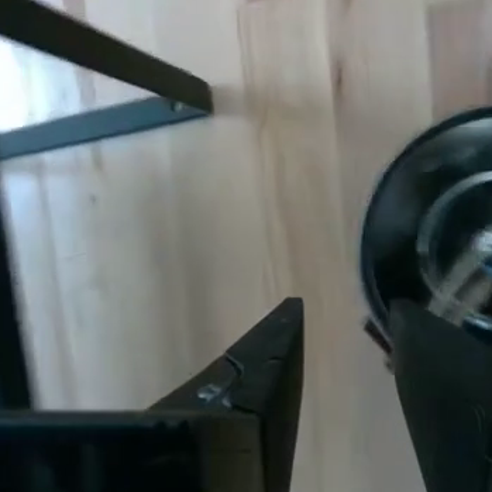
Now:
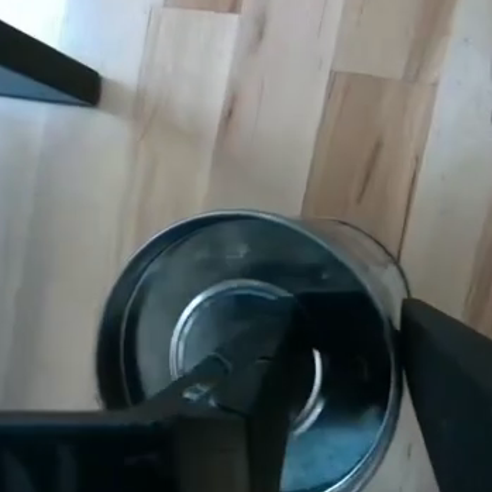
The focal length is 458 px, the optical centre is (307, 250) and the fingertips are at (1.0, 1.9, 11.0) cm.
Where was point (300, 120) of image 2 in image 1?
[410, 63]
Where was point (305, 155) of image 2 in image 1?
[423, 92]
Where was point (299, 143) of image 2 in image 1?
[414, 83]
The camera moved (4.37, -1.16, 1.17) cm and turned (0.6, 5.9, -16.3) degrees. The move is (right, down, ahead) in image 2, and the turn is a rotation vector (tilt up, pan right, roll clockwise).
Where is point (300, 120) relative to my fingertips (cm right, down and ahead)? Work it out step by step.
Same point in image 1: (410, 63)
Lens distortion: small
With the camera's turn undone = (410, 63) rotated by (-0.6, -5.9, 16.3) degrees = (408, 102)
Disparity in x = 408 − 300 = 108 px
Pixels from centre = 408 − 307 = 101 px
Depth = (focal length × move right − pixels from centre × move ahead) / disparity = (458 × 4.37 − 101 × 1.17) / 108 = (2001.46 − 118.17) / 108 = 1883.29 / 108 = 17.4 cm
Right of the camera = (x − centre x) × depth / focal length = (300 − 307) × 17.4 / 458 = -0.3 cm
Down from the camera = (y − centre y) × depth / focal length = (120 − 250) × 17.4 / 458 = -4.9 cm
Offset = (right, down, depth) − fingertips = (-0.3, -4.9, 17.4) − (1.0, 1.9, 11.0) = (-1.3, -6.8, 6.4) cm
Between the fingers? no
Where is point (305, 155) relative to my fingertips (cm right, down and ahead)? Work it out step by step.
Same point in image 1: (423, 92)
Lens distortion: small
With the camera's turn undone = (423, 92) rotated by (-0.6, -5.9, 16.3) degrees = (412, 132)
Disparity in x = 412 − 305 = 107 px
Pixels from centre = 412 − 307 = 105 px
Depth = (focal length × move right − pixels from centre × move ahead) / disparity = (458 × 4.37 − 105 × 1.17) / 107 = (2001.46 − 122.85) / 107 = 1878.61 / 107 = 17.6 cm
Right of the camera = (x − centre x) × depth / focal length = (305 − 307) × 17.6 / 458 = -0.1 cm
Down from the camera = (y − centre y) × depth / focal length = (155 − 250) × 17.6 / 458 = -3.7 cm
Offset = (right, down, depth) − fingertips = (-0.1, -3.7, 17.6) − (1.0, 1.9, 11.0) = (-1.1, -5.6, 6.6) cm
Between the fingers? no
